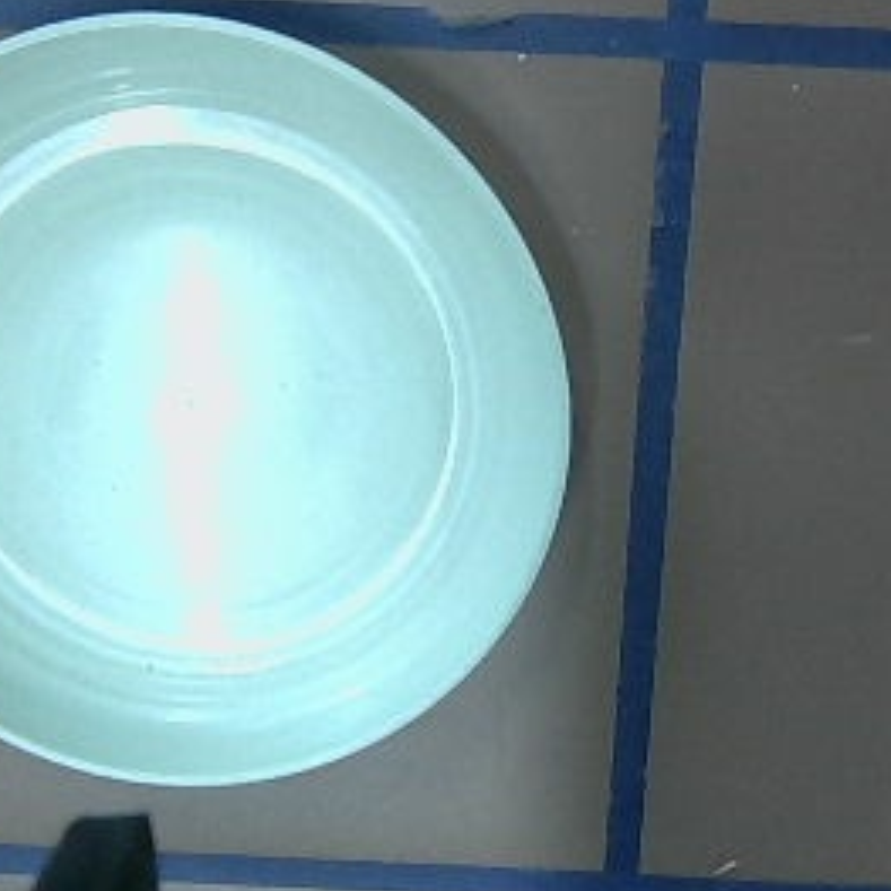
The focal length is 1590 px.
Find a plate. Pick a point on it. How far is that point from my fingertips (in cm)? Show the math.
Where the fingertips would meet: pixel (632, 843), depth ≈ 15.9 cm
Plate: pixel (171, 364), depth ≈ 41.1 cm
Forward = object depth - fingertip depth = 41.1 - 15.9 = 25.2 cm
Right of the fingertips ≈ -10.1 cm
Down from the fingertips ≈ -6.3 cm
Total distance = sqrt(forward^2 + right^2 + down^2) = sqrt(25.2^2 + (-10.1)^2 + (-6.3)^2) = 27.9 cm
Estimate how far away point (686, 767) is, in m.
0.445
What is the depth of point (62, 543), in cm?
42.3
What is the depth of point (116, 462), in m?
0.417
